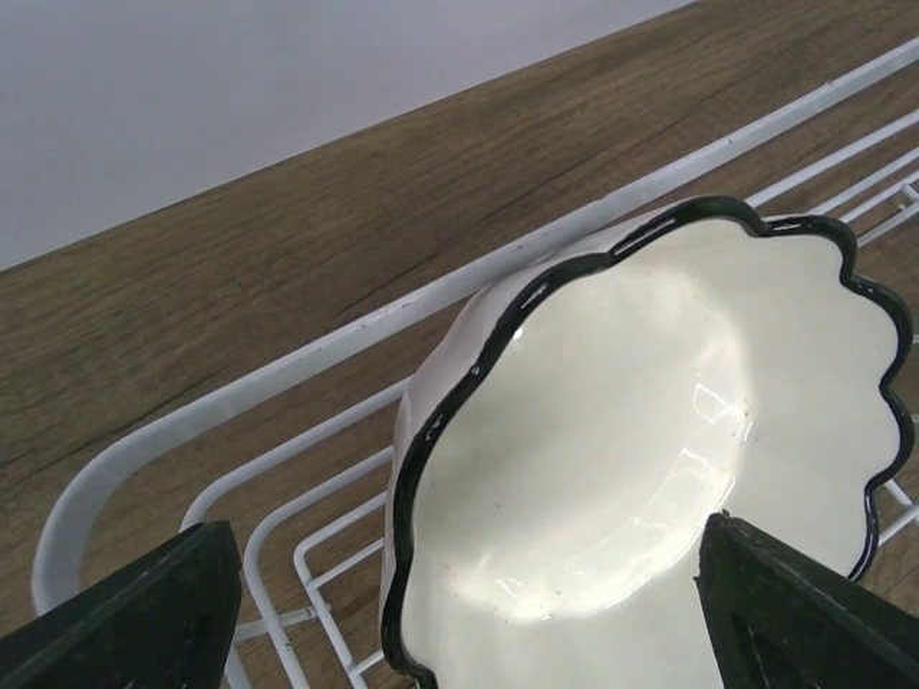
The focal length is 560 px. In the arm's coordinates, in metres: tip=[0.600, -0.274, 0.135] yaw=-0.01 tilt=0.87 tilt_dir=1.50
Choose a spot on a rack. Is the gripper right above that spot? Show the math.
Rack: pixel (55, 577)
Spot straight below the gripper: (454, 573)
Error right in the picture ≈ -0.067 m
Error up in the picture ≈ -0.004 m
Picture right, in the arm's axes = (cos(yaw), sin(yaw)) = (cos(-0.01), sin(-0.01)) = (1.000, -0.010)
Picture up, in the arm's axes = (-sin(yaw), cos(yaw)) = (0.010, 1.000)
Move = error right × picture right + error up × picture up = -0.067 × (1.000, -0.010) + (-0.004) × (0.010, 1.000) = (-0.067, -0.003) m
Goal = tip + move = (0.600, -0.274) + (-0.067, -0.003) = (0.533, -0.277) m
Length of the move = √((-0.067)² + (-0.003)²) = 0.067 m
Lined up (within 0.02 m)? 0.067 ≥ 0.02, so no
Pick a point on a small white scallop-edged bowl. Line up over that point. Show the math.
Small white scallop-edged bowl: pixel (694, 365)
Spot straight below the gripper: (454, 573)
Error right in the picture ≈ 0.062 m
Error up in the picture ≈ 0.051 m
Picture right, in the arm's axes = (cos(yaw), sin(yaw)) = (cos(-0.01), sin(-0.01)) = (1.000, -0.010)
Picture up, in the arm's axes = (-sin(yaw), cos(yaw)) = (0.010, 1.000)
Move = error right × picture right + error up × picture up = 0.062 × (1.000, -0.010) + 0.051 × (0.010, 1.000) = (0.063, 0.050) m
Goal = tip + move = (0.600, -0.274) + (0.063, 0.050) = (0.663, -0.224) m
Length of the move = √(0.063² + 0.050²) = 0.080 m
Lined up already (within 0.02 m)? 0.080 ≥ 0.02, so no
